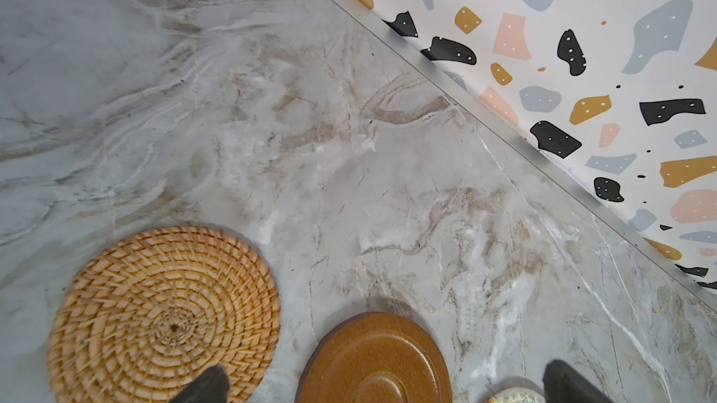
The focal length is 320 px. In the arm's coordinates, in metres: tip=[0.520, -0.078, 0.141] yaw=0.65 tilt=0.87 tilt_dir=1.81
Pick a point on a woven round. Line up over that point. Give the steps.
Woven round: at (171, 309)
Spot straight below the gripper: (293, 349)
Error right in the picture ≈ -0.069 m
Error up in the picture ≈ 0.023 m
Picture right, in the arm's axes = (cos(yaw), sin(yaw)) = (cos(0.65), sin(0.65)) = (0.796, 0.605)
Picture up, in the arm's axes = (-sin(yaw), cos(yaw)) = (-0.605, 0.796)
Move = error right * picture right + error up * picture up = -0.069 * (0.796, 0.605) + 0.023 * (-0.605, 0.796) = (-0.069, -0.023) m
Target = tip + move = (0.520, -0.078) + (-0.069, -0.023) = (0.451, -0.101) m
Length of the move = sqrt((-0.069)^2 + (-0.023)^2) = 0.073 m
Lined up before moving (within 0.02 m)? 0.073 >= 0.02, so no
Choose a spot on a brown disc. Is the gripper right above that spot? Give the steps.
Brown disc: at (375, 396)
Spot straight below the gripper: (293, 349)
Error right in the picture ≈ 0.055 m
Error up in the picture ≈ -0.029 m
Picture right, in the arm's axes = (cos(yaw), sin(yaw)) = (cos(0.65), sin(0.65)) = (0.796, 0.605)
Picture up, in the arm's axes = (-sin(yaw), cos(yaw)) = (-0.605, 0.796)
Move = error right * picture right + error up * picture up = 0.055 * (0.796, 0.605) + (-0.029) * (-0.605, 0.796) = (0.061, 0.010) m
Target = tip + move = (0.520, -0.078) + (0.061, 0.010) = (0.581, -0.068) m
Length of the move = sqrt(0.061^2 + 0.010^2) = 0.062 m
Lined up (within 0.02 m)? 0.062 >= 0.02, so no
